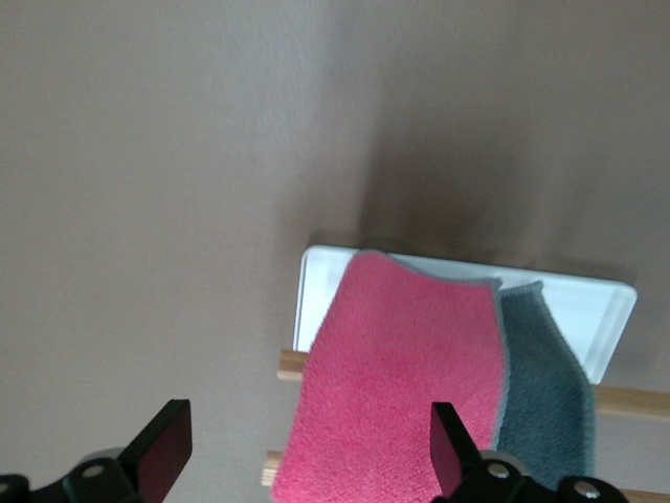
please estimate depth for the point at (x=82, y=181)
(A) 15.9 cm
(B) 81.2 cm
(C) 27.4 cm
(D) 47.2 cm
C
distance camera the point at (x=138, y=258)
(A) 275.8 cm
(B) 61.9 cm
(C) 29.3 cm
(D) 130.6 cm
C
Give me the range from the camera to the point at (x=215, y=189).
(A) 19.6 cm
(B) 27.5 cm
B
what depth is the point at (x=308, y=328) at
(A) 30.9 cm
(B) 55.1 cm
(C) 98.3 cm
A
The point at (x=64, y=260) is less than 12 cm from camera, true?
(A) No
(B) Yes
A
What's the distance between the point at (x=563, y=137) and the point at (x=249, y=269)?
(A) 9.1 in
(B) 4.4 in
A
